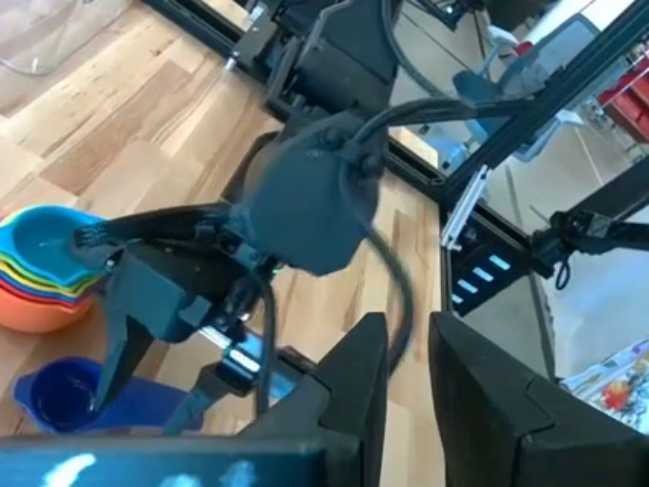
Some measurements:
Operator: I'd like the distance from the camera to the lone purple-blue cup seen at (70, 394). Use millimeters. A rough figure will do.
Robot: 366 mm
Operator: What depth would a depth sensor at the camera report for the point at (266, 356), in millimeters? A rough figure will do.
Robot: 288 mm
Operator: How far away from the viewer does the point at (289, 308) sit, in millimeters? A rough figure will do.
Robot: 535 mm
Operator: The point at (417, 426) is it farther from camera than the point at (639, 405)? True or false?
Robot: false
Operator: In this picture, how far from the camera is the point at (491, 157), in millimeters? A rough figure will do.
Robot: 778 mm
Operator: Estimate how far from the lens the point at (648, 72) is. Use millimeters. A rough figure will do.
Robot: 4631 mm
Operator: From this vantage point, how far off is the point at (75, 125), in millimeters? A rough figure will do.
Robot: 524 mm
